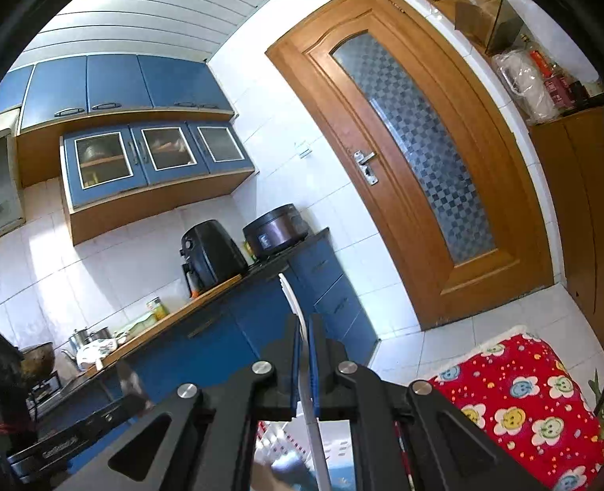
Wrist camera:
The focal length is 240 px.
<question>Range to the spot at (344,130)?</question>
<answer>1.11 m.</answer>
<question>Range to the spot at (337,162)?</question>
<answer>1.21 m.</answer>
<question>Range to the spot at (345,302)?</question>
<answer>1.27 m.</answer>
